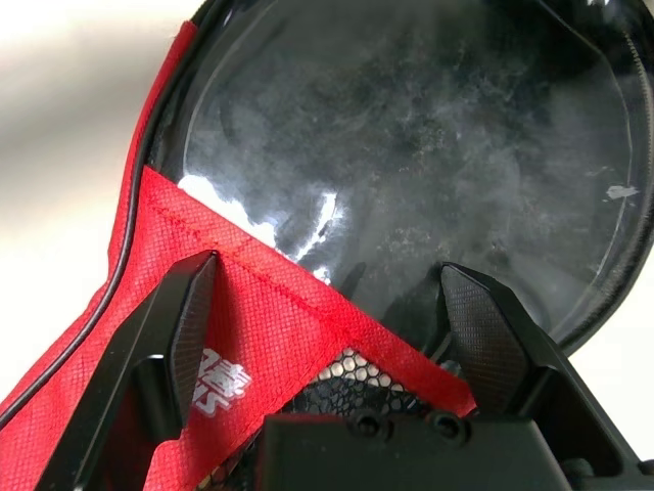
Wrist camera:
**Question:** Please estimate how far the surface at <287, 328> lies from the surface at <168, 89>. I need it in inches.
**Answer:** 3.6 in

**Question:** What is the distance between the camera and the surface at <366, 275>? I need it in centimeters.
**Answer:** 13.8 cm

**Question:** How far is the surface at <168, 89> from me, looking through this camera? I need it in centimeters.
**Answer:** 14.0 cm

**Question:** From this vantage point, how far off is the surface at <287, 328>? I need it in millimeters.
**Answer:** 128 mm

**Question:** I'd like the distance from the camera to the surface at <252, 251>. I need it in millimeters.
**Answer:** 131 mm

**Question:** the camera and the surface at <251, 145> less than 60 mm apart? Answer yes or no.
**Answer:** no

